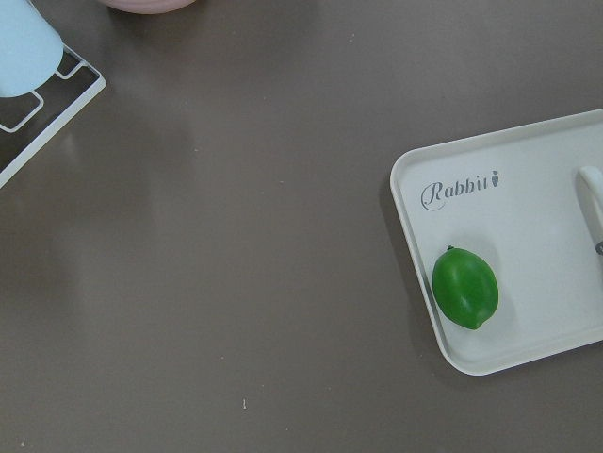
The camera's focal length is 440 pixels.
(1) How far from the camera would you say the spot at pixel 434,301 is?
[1] 27 centimetres [2] 95 centimetres [3] 63 centimetres [4] 41 centimetres
Solution: 4
(2) How do the spot at pixel 538,31 and the spot at pixel 394,279 compare, which is closer to the camera?
[1] the spot at pixel 538,31 [2] the spot at pixel 394,279
Solution: 2
(3) In this picture, how far from the camera is the spot at pixel 61,438?
[1] 17 centimetres [2] 81 centimetres [3] 8 centimetres [4] 37 centimetres
Solution: 4
